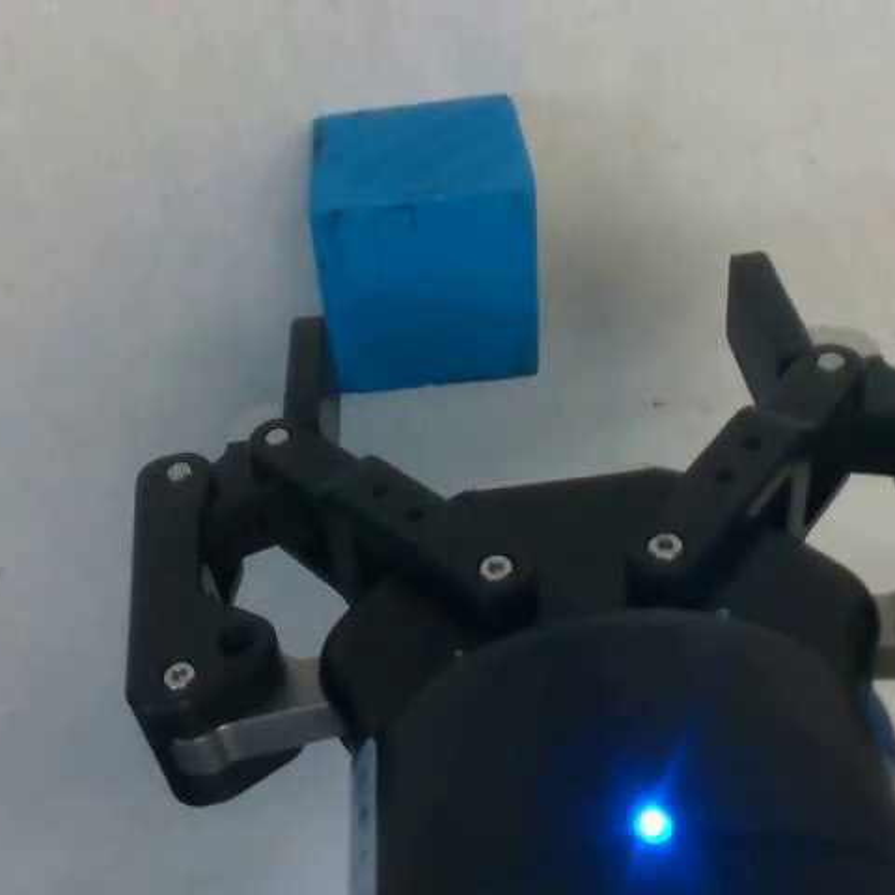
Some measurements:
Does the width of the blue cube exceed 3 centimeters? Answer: Yep.
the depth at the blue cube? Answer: About 23.7 centimeters.
